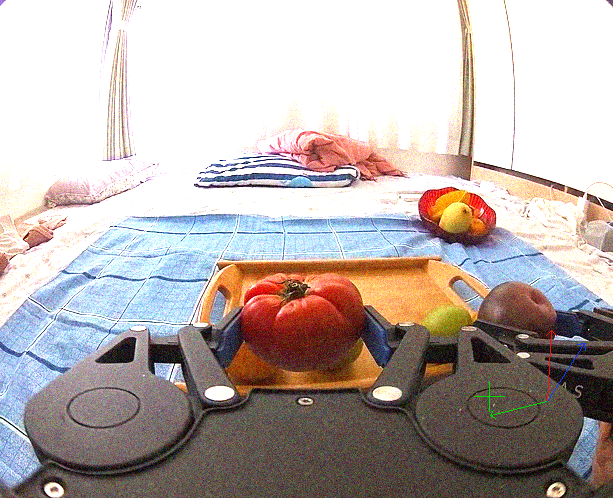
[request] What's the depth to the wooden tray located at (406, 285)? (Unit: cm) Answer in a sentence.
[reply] From the lens, the wooden tray located at (406, 285) is about 41 cm away.
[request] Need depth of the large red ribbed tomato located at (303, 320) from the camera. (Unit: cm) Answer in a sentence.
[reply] The picture puts the large red ribbed tomato located at (303, 320) at a depth of 12 cm.
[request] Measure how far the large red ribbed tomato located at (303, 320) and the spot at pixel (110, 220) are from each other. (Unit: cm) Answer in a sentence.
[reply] The large red ribbed tomato located at (303, 320) and the spot at pixel (110, 220) are 86 cm apart.
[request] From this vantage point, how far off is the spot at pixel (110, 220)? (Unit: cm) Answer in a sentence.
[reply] The camera is separated from the spot at pixel (110, 220) by 73 cm.
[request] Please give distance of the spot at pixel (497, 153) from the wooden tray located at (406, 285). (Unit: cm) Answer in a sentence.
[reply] Measured point to point, the spot at pixel (497, 153) and the wooden tray located at (406, 285) are 143 cm apart.
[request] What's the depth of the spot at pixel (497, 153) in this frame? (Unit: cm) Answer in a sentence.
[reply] Along the camera's viewing axis, the spot at pixel (497, 153) is 131 cm out.
